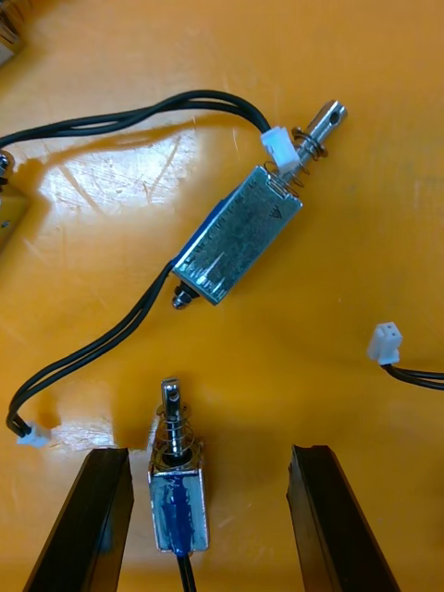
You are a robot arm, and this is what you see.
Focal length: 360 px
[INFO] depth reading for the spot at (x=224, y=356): 4.0 inches
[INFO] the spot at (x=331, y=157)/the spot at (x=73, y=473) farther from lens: The spot at (x=73, y=473)
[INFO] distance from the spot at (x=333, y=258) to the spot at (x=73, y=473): 4.0 inches
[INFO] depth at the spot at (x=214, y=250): 3.2 inches
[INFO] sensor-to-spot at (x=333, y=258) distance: 3.7 inches
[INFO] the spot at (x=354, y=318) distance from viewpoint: 3.9 inches
